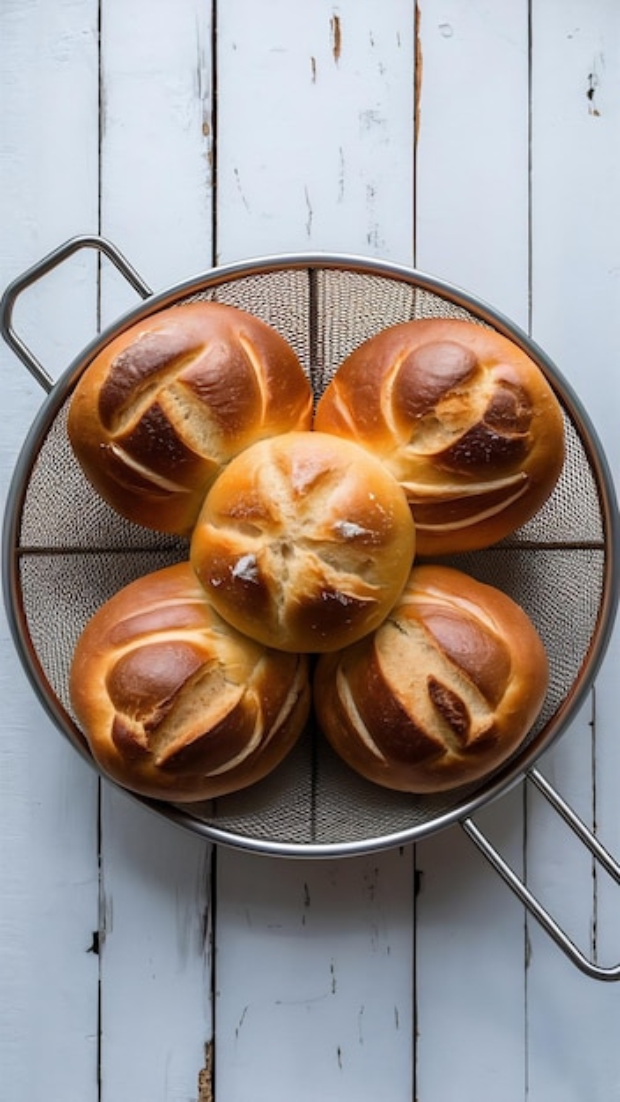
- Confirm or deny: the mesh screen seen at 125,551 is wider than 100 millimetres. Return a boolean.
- True
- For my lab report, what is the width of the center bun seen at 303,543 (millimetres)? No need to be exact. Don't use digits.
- Eighty-seven millimetres
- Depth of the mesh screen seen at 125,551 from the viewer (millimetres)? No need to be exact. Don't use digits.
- Seven hundred seventy-five millimetres
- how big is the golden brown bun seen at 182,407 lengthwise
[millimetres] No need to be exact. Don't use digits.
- Ninety-eight millimetres
